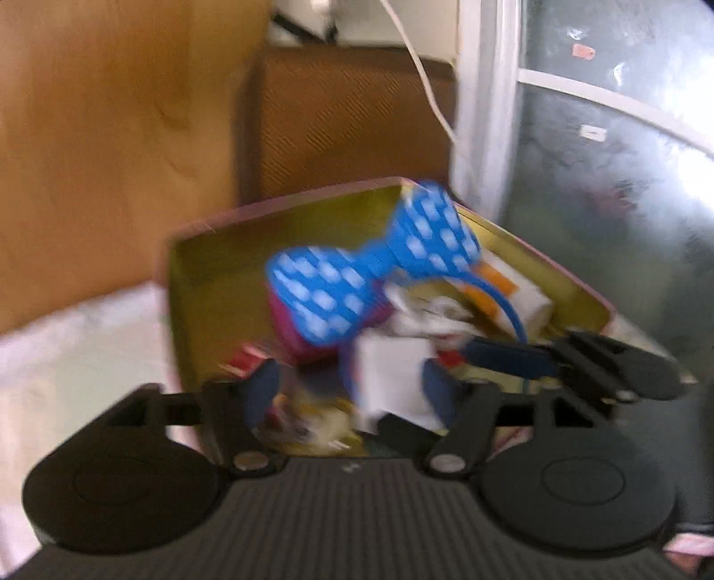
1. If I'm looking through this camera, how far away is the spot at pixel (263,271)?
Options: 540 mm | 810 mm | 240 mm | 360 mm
360 mm
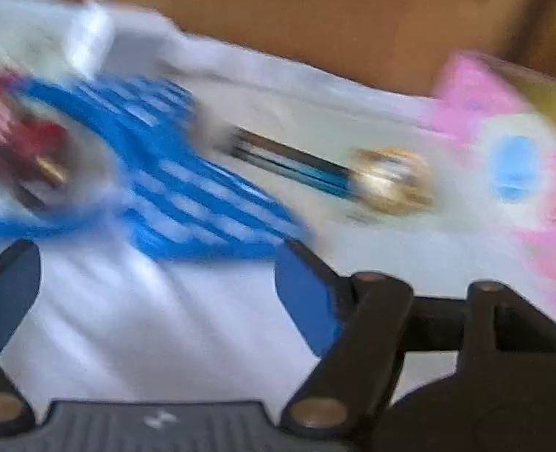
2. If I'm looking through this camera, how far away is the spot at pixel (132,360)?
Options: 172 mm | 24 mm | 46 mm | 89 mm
172 mm
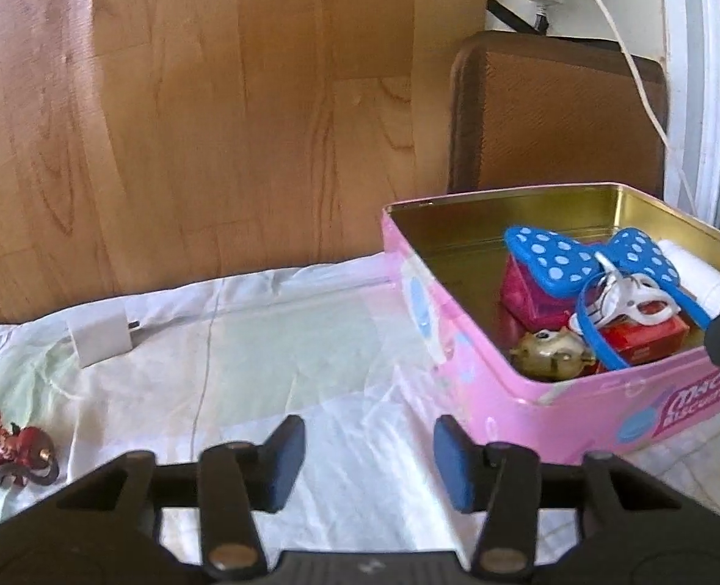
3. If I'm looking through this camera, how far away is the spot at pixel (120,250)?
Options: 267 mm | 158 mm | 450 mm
450 mm
